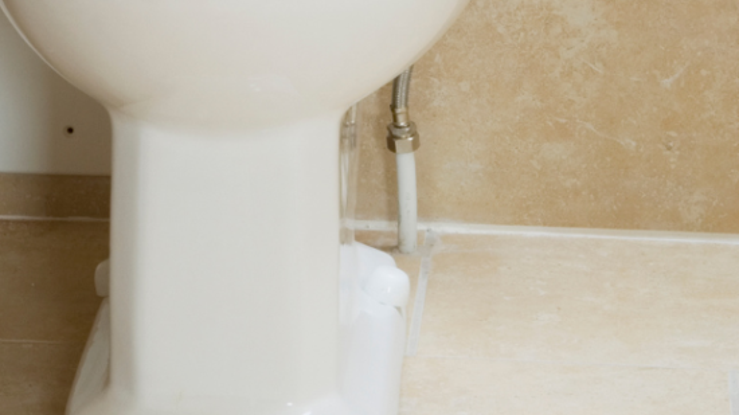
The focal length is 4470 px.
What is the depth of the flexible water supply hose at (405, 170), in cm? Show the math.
Endpoints: (405, 69), (404, 253)
Real span ≈ 14.9 cm
Apparent span = sqrt((405 - 404)^2 + (253 - 69)^2) = 184 px
Distance = focal length * real span / apparent span = 4470 * 14.9 / 184 = 362.0 cm
